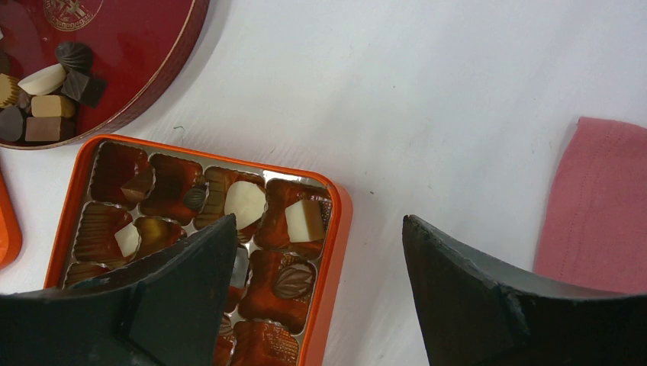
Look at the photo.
Is the chocolate at (84,88) sitting left or right of the fingertips? Reply in plain English.
Answer:
To reach the chocolate at (84,88), the hand has to go left.
Distance the end effector must still advance to draw even with the chocolate at (84,88)? Reply in plain English.
Answer:
The approach depth from the fingertips to the chocolate at (84,88) is about 15.3 centimeters.
How far forward must the end effector still travel before its fingertips draw even with the red plate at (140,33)? Reply in plain English.
Answer:
Measured along the approach axis, the fingertips are short of the red plate by 19.9 centimeters.
The gripper needs to line up with the red plate; what side-to-side move does that take? Reply in plain English.
Answer:
The off-center distance of the red plate from the gripper centerline is 15.6 centimeters left.
What lateral offset do the fingertips have to make up to be aligned with the orange box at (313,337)? Reply in plain English.
Answer:
Taken left-right from the claw, the orange box is located 0.4 centimeters left.
